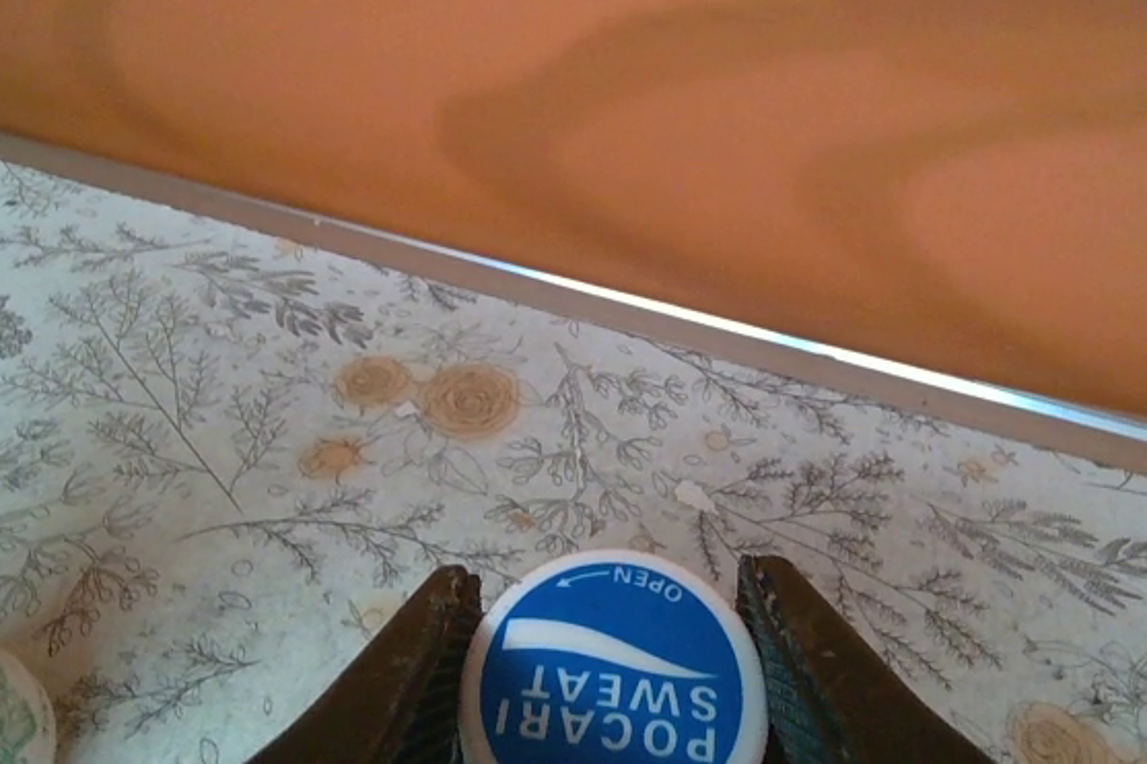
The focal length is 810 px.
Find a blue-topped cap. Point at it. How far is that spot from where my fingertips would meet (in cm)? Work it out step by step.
Where the fingertips would meet: pixel (606, 603), depth ≈ 9.6 cm
Blue-topped cap: pixel (612, 703), depth ≈ 7.4 cm
Ahead = object depth − fingertip depth = 7.4 − 9.6 = -2.2 cm
Right of the fingertips ≈ 0.0 cm
Down from the fingertips ≈ 0.2 cm
Distance = √(ahead² + right² + down²) = √((-2.2)² + 0.0² + 0.2²) = 2.2 cm
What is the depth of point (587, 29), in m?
0.32
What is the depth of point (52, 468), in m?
0.28
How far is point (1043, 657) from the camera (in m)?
0.24
